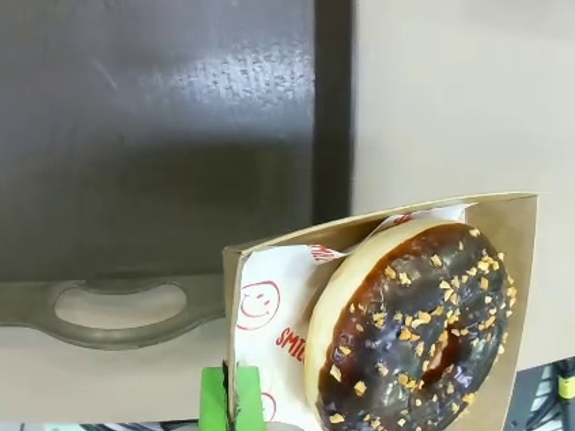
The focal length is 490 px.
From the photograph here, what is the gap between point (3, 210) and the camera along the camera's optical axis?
0.882 feet

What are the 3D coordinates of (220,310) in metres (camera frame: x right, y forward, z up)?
(-0.041, 0.299, -0.059)

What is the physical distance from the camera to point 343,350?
5.90 inches

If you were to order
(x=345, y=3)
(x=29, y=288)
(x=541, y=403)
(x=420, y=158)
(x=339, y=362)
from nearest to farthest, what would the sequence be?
(x=339, y=362)
(x=345, y=3)
(x=29, y=288)
(x=420, y=158)
(x=541, y=403)

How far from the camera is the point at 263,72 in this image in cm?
28.1

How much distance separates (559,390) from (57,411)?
662 mm

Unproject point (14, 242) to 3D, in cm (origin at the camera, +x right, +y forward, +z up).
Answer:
(-17.1, 27.6, -1.6)

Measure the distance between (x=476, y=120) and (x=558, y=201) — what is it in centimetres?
11.0

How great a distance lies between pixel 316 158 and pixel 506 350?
16.3cm

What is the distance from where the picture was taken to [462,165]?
332 millimetres

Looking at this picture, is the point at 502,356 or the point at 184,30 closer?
the point at 502,356

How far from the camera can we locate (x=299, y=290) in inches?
6.21

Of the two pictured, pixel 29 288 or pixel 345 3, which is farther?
pixel 29 288

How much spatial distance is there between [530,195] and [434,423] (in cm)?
9.5

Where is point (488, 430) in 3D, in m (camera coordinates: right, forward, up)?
(0.095, 0.200, -0.097)

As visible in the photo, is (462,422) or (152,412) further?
(152,412)

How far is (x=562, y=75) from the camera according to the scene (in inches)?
13.00

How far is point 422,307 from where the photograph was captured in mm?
154

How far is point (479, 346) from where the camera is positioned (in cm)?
17.0

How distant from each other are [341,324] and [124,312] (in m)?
0.20

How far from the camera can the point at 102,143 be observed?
0.27 m

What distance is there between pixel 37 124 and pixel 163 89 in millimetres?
78

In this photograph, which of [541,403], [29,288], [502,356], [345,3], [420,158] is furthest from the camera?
[541,403]
